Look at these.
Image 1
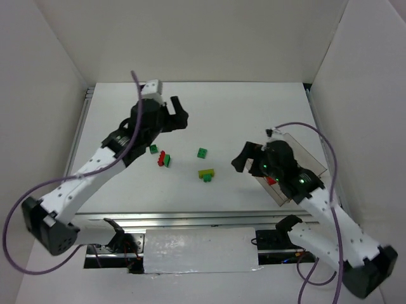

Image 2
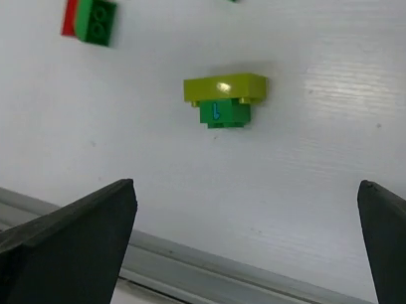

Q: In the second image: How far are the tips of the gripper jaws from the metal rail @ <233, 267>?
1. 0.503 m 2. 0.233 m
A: 2
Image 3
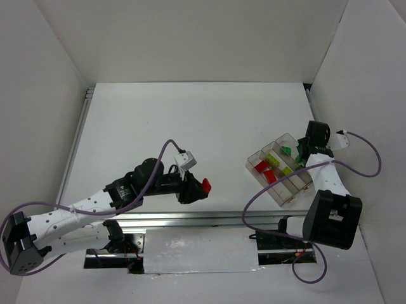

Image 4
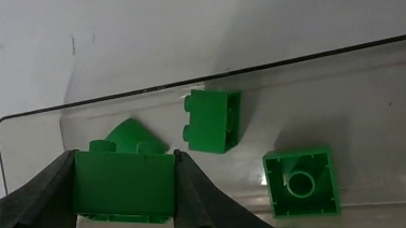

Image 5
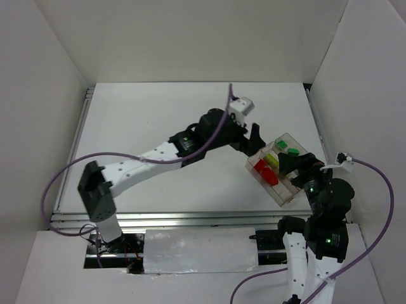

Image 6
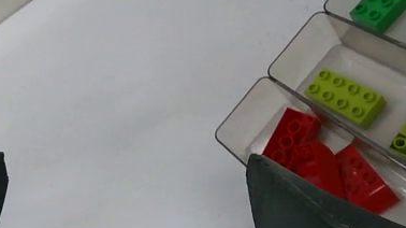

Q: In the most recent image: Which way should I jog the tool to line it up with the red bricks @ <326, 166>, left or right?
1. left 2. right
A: 2
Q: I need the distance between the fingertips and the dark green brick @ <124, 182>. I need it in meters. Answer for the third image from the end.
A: 0.015 m
